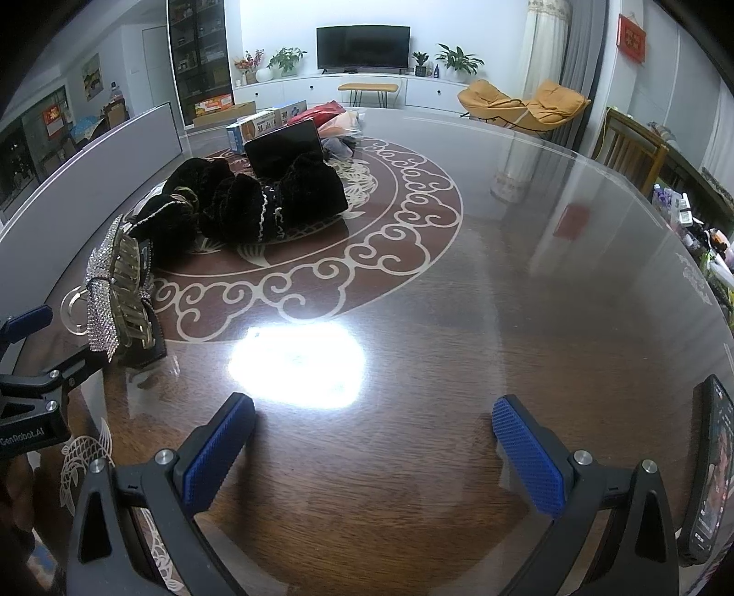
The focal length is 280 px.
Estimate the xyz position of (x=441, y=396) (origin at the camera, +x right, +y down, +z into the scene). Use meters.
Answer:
(0.034, 0.040, 0.129)

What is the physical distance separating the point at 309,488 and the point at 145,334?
0.413 feet

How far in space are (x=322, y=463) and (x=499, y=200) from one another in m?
0.266

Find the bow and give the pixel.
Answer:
[103, 294]

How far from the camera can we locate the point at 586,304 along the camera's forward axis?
0.165 m

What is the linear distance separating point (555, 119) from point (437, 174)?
205.6 cm

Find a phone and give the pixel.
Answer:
(709, 472)

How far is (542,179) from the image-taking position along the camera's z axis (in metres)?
0.293

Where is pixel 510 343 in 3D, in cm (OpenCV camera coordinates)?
(8.0, 1.7, 14.6)

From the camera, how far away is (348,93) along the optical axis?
2109mm

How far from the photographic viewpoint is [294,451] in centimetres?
11.2

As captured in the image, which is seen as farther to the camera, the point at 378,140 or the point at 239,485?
the point at 378,140

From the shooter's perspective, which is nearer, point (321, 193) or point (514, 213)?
point (321, 193)

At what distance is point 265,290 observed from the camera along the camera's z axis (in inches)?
6.58

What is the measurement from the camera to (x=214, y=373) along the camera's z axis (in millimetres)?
132

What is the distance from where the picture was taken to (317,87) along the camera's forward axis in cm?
208.6

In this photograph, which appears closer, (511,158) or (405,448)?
(405,448)

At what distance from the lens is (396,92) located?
2.063 meters

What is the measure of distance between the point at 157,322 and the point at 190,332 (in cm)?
2.9
